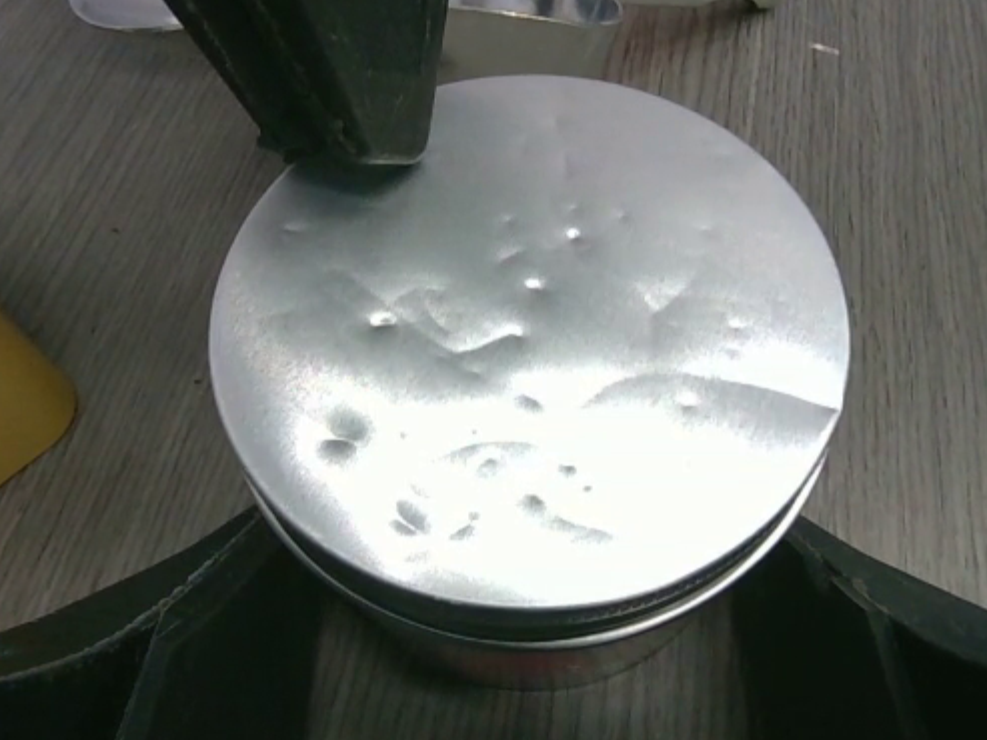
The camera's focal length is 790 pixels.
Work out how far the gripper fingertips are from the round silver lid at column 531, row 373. Approximately 6.0 cm.
